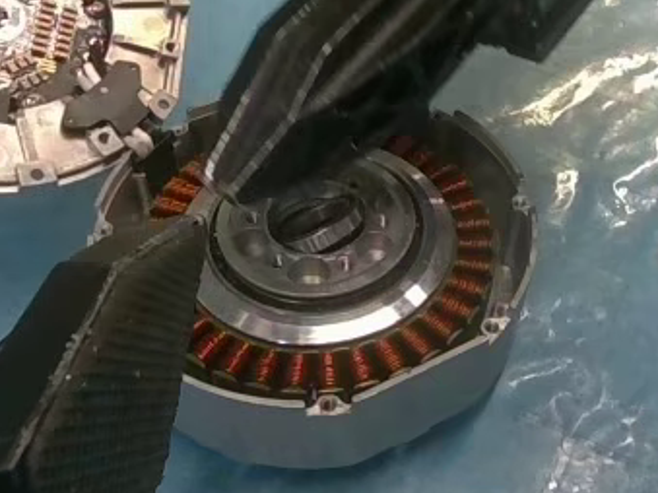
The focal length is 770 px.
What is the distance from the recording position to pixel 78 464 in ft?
0.224

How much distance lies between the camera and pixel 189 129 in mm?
184

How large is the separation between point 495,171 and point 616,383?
0.196ft

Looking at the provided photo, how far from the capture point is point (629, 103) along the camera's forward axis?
0.249 m

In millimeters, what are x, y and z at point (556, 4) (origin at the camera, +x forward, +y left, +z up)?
(153, -48, 51)

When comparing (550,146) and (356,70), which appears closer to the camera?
(356,70)

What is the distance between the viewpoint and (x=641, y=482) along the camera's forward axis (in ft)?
0.544

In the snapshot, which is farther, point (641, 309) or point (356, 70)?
point (641, 309)

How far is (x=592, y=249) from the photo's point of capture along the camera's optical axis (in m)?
0.209

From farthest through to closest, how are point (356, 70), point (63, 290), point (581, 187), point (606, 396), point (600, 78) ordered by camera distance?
point (600, 78), point (581, 187), point (606, 396), point (356, 70), point (63, 290)

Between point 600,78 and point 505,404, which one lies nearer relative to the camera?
point 505,404

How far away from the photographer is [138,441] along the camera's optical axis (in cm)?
8.2

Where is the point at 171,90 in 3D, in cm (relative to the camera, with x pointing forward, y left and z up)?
(18.5, 3.8, 3.8)

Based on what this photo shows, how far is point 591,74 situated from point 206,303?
171mm

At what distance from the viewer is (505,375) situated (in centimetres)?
18.5

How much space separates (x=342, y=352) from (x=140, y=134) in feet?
0.231

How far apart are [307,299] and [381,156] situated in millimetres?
43

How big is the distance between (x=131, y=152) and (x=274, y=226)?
38 mm

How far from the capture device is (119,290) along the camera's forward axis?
77 millimetres

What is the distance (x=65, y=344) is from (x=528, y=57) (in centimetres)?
12.4

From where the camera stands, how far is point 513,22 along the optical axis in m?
0.152

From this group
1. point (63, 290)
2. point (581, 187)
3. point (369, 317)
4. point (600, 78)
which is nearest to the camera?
point (63, 290)

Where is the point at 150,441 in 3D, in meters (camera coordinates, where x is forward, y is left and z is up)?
(0.085, 0.019, -0.021)
